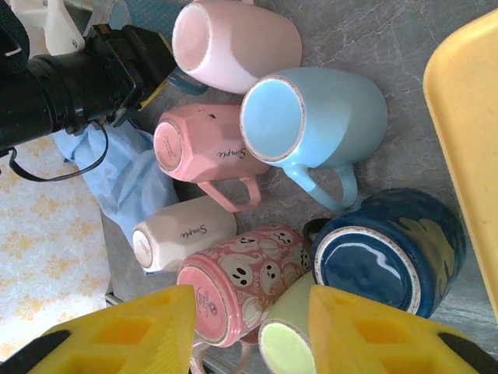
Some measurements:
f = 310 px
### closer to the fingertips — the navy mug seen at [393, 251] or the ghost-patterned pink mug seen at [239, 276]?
The navy mug.

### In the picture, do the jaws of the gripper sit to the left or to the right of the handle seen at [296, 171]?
Left.

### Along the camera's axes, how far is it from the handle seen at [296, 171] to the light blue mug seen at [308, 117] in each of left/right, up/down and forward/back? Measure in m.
Right 0.00 m, then up 0.03 m, then back 0.03 m.

